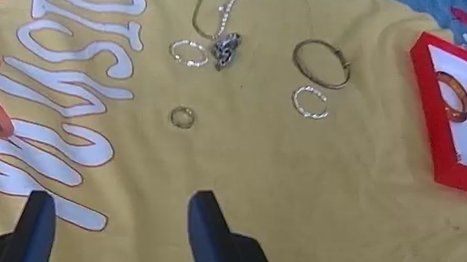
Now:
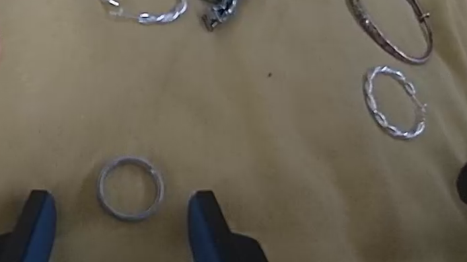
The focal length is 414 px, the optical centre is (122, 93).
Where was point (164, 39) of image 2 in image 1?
[197, 71]
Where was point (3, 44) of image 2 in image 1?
[135, 68]
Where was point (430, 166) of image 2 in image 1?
[330, 131]
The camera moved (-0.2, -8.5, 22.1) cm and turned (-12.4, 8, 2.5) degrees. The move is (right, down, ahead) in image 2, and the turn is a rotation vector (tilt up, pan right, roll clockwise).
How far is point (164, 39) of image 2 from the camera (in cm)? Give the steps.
Same point in image 1: (197, 71)
Lens distortion: small
With the camera's turn undone = (197, 71) rotated by (12.4, -8, -2.5) degrees = (137, -23)
Shift in y = -23 - 39 = -62 px
Pixels from centre = -23 - 93 = -116 px
Depth = (focal length * move down - pixels from centre * move ahead) / shift = (414 * (-8.5) - (-116) * 22.1) / (-62) = (-3519 - (-2563.6)) / (-62) = -955.4 / (-62) = 15.4 cm
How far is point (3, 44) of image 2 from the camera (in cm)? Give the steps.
Same point in image 1: (135, 68)
Lens distortion: small
With the camera's turn undone = (135, 68) rotated by (12.4, -8, -2.5) degrees = (73, -24)
Shift in x = 73 - 3 = 70 px
Pixels from centre = 73 - 122 = -49 px
Depth = (focal length * move right - pixels from centre * move ahead) / shift = (414 * (-0.2) - (-49) * 22.1) / 70 = (-82.8 - (-1082.9)) / 70 = 1000.1 / 70 = 14.3 cm
